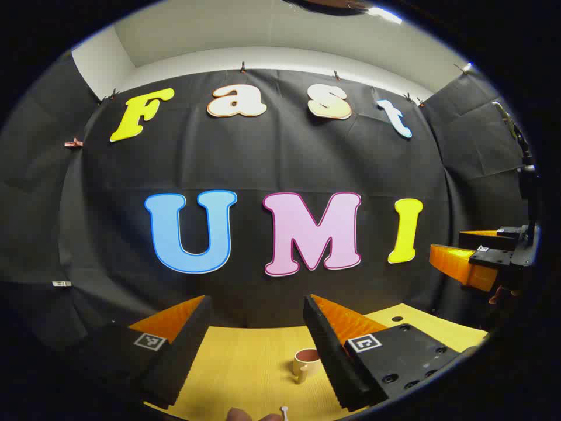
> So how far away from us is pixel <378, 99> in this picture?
672 mm.
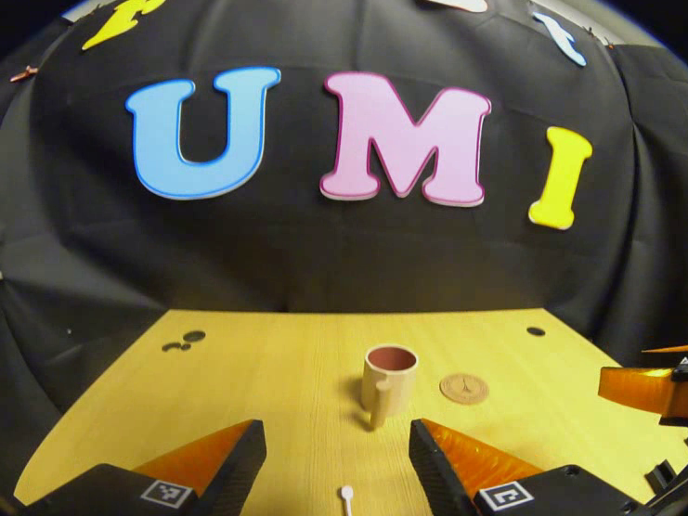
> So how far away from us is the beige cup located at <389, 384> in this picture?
333 mm.
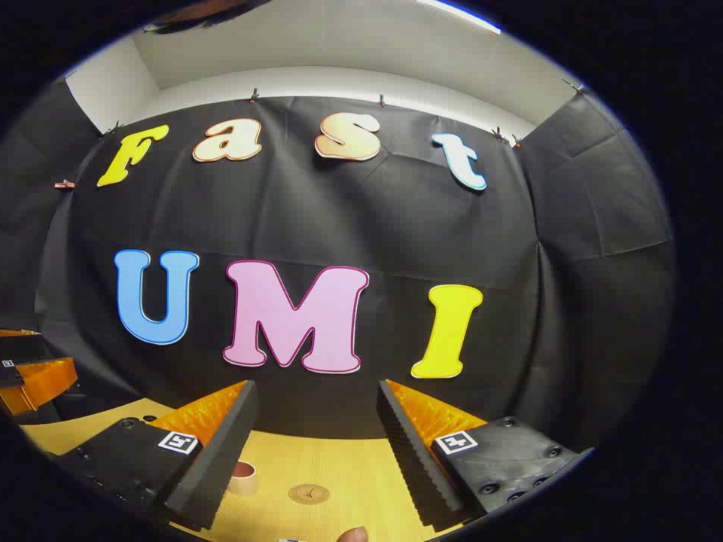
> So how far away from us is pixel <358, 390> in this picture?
576 mm.
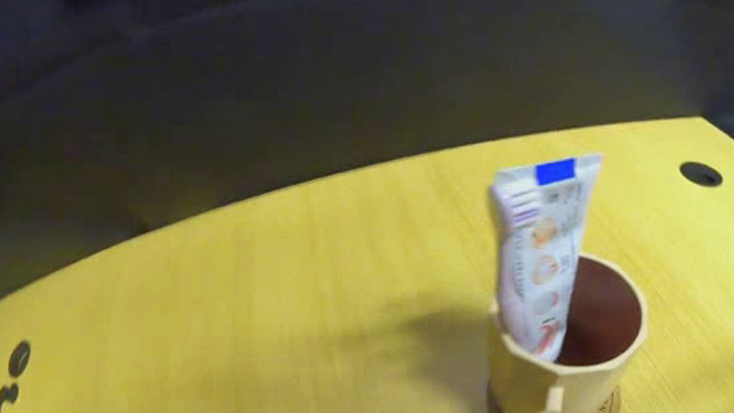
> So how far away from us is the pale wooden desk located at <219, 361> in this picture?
317 mm.
